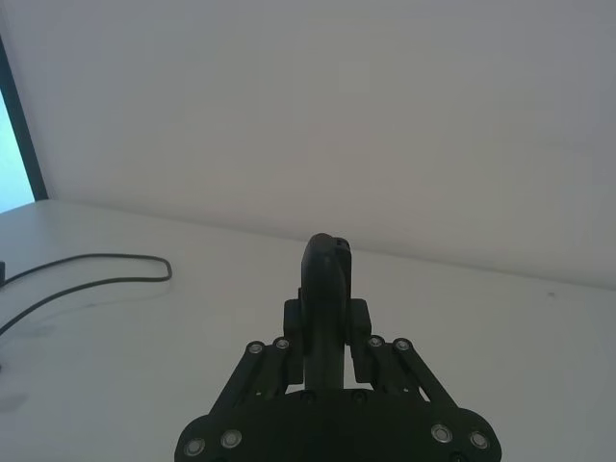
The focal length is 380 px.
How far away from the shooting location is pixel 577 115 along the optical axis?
1.473 ft

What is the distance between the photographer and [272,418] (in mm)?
105

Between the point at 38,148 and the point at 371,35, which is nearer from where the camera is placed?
the point at 371,35

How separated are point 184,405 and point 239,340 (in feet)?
0.284

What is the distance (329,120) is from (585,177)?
0.340 metres

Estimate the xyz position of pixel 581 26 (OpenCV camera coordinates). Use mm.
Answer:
(301, -227, 416)

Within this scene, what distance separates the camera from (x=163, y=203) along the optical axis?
69.0 cm

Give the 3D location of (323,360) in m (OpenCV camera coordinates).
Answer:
(0.006, 0.054, 0.156)

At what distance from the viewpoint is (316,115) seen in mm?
542

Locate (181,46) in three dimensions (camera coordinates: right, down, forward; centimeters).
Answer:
(-19.0, -27.3, 55.6)

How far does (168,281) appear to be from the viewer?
48.2 cm

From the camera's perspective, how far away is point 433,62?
471mm

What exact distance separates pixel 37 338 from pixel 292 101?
1.380ft

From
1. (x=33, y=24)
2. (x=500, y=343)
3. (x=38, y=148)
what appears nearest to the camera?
(x=500, y=343)

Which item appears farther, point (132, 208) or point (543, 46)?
point (132, 208)

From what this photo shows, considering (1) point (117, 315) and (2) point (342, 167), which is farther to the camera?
(2) point (342, 167)

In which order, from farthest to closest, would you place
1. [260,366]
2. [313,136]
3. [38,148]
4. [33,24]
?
1. [38,148]
2. [33,24]
3. [313,136]
4. [260,366]

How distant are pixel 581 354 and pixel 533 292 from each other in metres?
0.116

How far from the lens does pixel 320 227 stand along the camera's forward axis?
615 millimetres

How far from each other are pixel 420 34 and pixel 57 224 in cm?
62.4

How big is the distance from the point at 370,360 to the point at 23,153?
846 millimetres

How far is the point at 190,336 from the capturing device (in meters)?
0.390

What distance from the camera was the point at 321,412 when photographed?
0.350 ft
